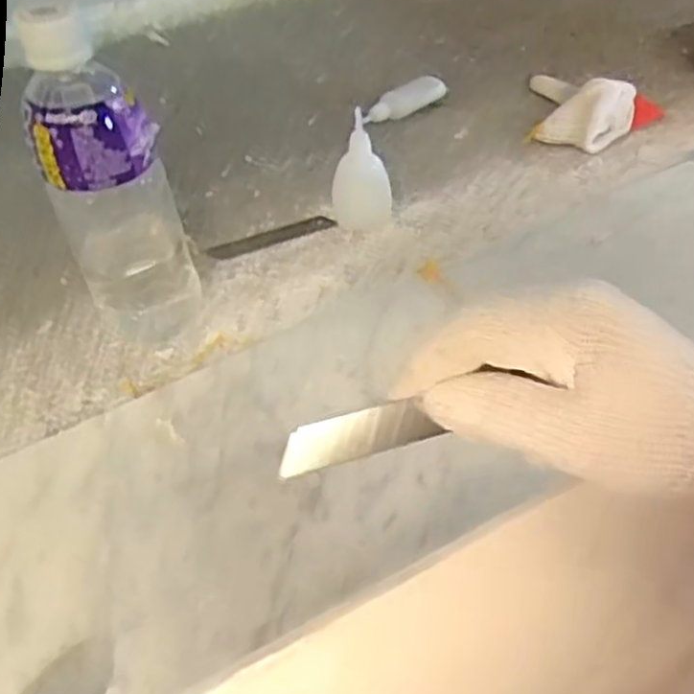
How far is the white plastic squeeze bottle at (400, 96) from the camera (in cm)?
67.4
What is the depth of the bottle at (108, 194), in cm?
42.9
